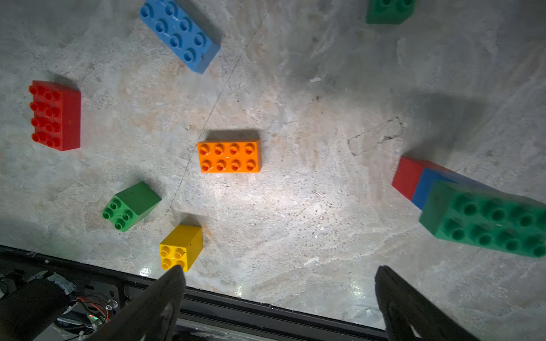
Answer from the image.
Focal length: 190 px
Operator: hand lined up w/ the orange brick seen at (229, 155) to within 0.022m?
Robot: no
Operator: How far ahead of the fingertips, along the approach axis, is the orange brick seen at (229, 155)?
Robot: 5in
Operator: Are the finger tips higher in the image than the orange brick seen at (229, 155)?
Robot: no
